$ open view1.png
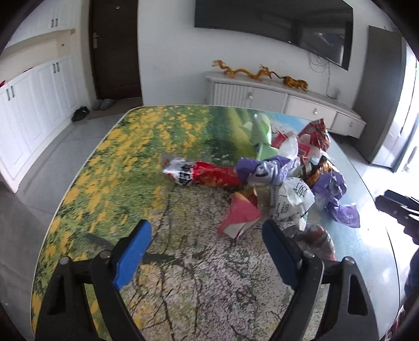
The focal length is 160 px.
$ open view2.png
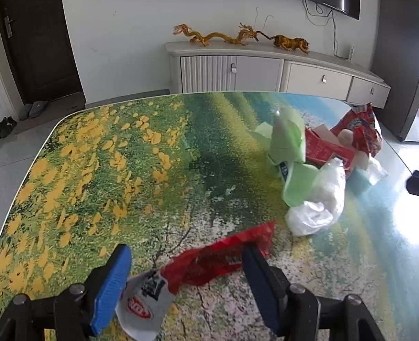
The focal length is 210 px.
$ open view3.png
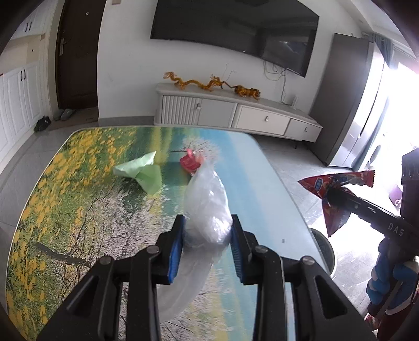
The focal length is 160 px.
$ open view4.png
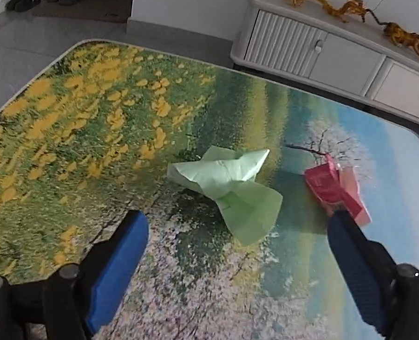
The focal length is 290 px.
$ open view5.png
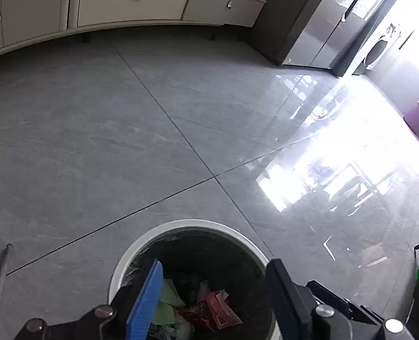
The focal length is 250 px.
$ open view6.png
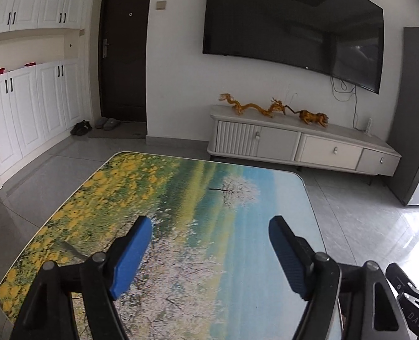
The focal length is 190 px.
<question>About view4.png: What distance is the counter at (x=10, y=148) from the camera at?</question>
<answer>approximately 23.6 cm</answer>
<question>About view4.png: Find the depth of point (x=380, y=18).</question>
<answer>approximately 106.7 cm</answer>
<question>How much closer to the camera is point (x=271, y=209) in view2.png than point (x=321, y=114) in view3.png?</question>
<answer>134.4 cm</answer>
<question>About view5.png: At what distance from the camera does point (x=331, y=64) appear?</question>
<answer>approximately 188.9 cm</answer>
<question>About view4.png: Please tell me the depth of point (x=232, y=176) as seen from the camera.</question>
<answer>approximately 21.6 cm</answer>
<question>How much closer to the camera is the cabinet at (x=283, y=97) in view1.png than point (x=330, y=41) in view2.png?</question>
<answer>19.5 cm</answer>
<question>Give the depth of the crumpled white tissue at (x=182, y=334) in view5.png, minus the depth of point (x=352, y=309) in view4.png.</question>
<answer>18.5 cm</answer>
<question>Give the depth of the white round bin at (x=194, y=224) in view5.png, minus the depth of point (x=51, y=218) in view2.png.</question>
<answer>19.4 cm</answer>
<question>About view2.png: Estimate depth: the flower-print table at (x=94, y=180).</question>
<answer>approximately 20.0 cm</answer>
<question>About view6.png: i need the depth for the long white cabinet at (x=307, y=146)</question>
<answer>approximately 125.5 cm</answer>
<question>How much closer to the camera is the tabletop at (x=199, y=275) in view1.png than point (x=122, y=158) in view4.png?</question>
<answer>12.6 cm</answer>
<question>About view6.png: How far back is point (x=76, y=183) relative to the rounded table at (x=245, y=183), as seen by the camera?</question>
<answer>approximately 69.8 cm</answer>
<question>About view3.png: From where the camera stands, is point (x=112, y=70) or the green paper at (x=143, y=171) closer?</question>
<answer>the green paper at (x=143, y=171)</answer>
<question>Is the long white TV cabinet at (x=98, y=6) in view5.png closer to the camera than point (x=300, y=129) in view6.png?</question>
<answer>yes</answer>
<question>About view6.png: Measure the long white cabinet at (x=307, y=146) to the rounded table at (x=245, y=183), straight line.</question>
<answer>approximately 100.6 cm</answer>
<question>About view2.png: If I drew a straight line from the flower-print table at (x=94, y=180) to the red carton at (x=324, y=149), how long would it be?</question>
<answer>approximately 25.3 cm</answer>
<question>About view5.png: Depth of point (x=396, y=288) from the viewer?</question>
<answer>approximately 77.0 cm</answer>
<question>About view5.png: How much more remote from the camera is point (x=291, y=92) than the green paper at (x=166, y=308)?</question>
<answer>approximately 97.2 cm</answer>
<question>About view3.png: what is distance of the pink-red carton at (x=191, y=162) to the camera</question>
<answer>approximately 31.5 cm</answer>
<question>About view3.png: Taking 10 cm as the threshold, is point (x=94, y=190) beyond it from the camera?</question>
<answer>yes</answer>
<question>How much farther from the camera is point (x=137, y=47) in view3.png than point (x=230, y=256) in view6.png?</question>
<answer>59.3 cm</answer>
